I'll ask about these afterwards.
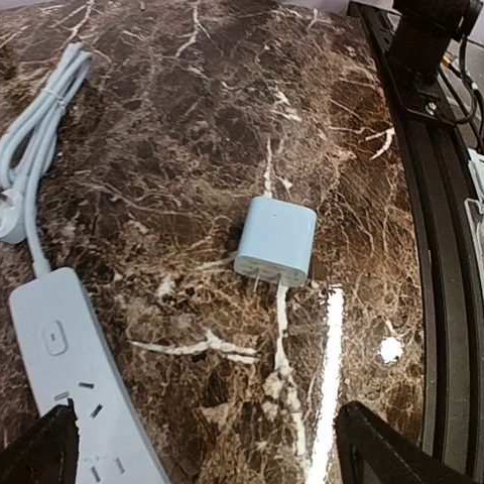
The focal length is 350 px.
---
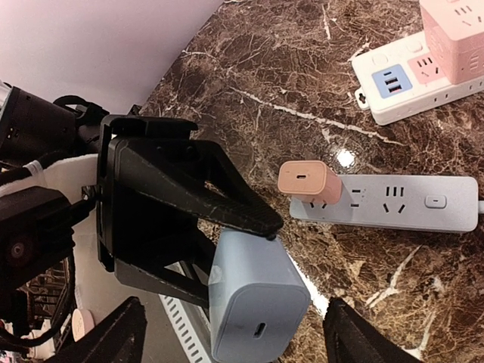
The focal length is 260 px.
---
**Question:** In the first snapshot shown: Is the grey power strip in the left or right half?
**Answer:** left

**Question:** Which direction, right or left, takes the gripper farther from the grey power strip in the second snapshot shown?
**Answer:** left

